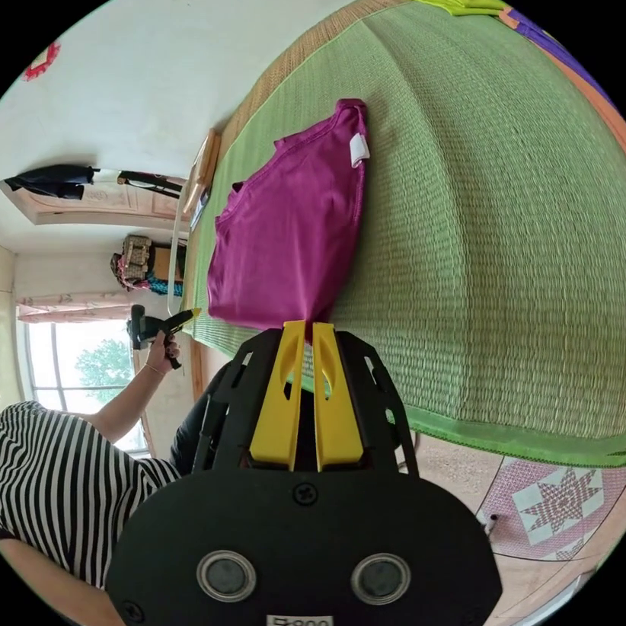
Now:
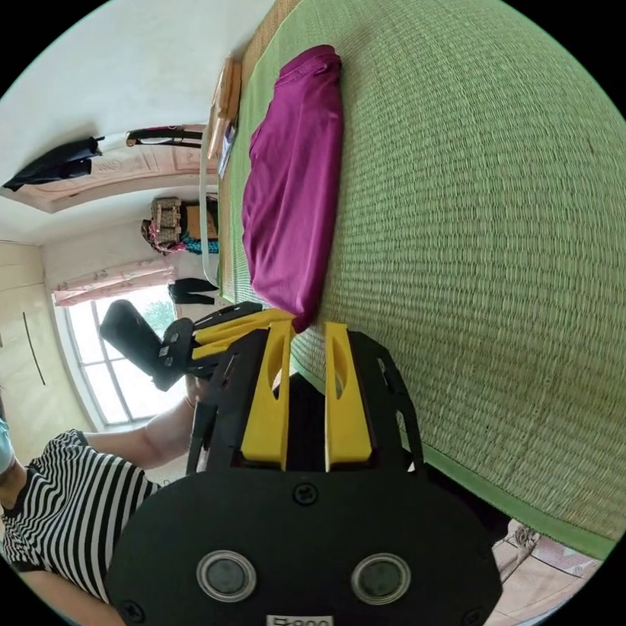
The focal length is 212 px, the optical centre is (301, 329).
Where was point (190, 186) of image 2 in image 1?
[162, 229]
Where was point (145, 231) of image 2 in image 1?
[114, 265]
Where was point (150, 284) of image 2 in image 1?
[110, 317]
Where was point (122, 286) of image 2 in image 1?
[85, 314]
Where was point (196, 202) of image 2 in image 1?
[166, 245]
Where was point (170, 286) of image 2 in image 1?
[130, 322]
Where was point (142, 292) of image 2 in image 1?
[102, 323]
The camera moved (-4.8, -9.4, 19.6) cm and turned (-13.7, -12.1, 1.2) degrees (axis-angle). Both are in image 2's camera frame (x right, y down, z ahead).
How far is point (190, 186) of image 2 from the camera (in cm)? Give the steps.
Same point in image 1: (162, 229)
Lens distortion: too large to triangulate
Estimated depth ≈ 172.8 cm
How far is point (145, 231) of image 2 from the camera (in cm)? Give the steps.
Same point in image 1: (114, 265)
Lens distortion: too large to triangulate
Estimated depth ≈ 206.0 cm
